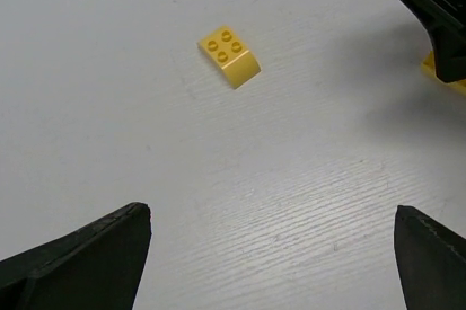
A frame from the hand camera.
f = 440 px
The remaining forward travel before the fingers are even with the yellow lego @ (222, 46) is 10.5 inches.
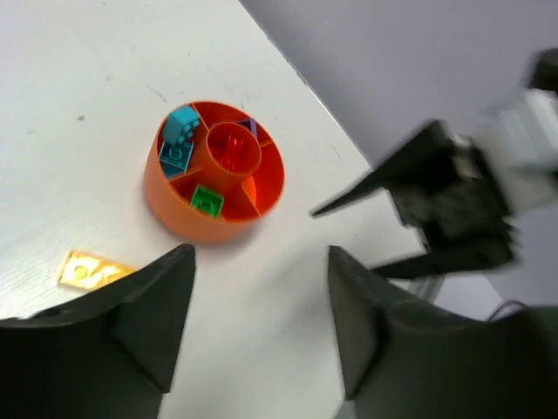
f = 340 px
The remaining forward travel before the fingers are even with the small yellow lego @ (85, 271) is 3.6 inches.
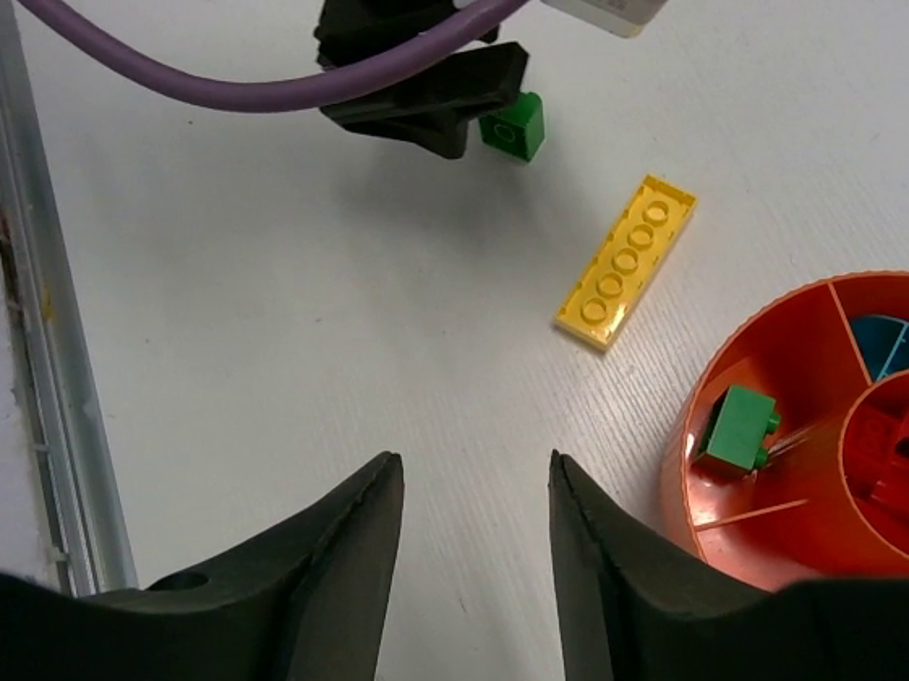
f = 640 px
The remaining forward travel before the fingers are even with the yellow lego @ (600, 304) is 6.4 inches.
